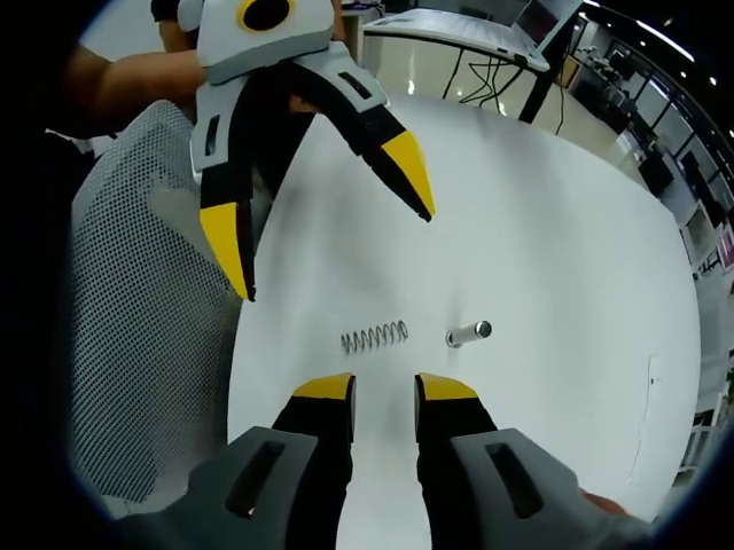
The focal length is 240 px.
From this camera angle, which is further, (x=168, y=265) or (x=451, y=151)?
(x=451, y=151)

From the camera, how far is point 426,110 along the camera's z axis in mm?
313

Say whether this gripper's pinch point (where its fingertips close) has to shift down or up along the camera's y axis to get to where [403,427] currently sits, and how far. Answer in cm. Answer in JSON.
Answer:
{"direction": "down", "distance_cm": 6.0}

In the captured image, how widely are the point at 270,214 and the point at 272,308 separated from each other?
100 mm

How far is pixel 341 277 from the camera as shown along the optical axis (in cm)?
20.8

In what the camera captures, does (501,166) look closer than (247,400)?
No

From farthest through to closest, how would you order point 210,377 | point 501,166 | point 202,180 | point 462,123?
point 462,123 → point 501,166 → point 210,377 → point 202,180

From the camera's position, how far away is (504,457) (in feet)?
0.140

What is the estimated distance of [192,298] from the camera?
0.550 ft

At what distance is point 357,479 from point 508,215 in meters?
0.300

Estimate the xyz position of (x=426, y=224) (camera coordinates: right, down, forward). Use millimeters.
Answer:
(47, -47, 231)

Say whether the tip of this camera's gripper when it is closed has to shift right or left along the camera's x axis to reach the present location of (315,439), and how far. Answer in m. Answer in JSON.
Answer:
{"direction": "left", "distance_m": 0.022}

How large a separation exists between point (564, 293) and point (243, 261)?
11.42 inches

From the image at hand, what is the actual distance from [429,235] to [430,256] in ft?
0.072

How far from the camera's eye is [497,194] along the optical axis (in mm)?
253

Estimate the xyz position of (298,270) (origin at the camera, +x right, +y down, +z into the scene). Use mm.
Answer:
(-70, -1, 209)

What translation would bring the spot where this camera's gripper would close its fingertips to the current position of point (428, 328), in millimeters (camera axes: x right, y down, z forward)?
(38, -16, 68)

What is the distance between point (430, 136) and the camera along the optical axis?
0.939 ft

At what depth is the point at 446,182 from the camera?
0.834 feet

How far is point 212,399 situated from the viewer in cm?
17.5

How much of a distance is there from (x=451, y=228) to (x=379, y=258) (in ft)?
0.260

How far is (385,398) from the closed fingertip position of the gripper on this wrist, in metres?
0.058

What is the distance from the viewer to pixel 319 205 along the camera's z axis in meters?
0.236

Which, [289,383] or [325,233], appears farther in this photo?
[325,233]

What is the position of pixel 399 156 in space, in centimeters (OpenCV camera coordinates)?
(1.1, -5.8, 11.2)

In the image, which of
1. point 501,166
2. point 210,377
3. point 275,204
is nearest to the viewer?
point 210,377

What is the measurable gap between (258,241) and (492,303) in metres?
0.236
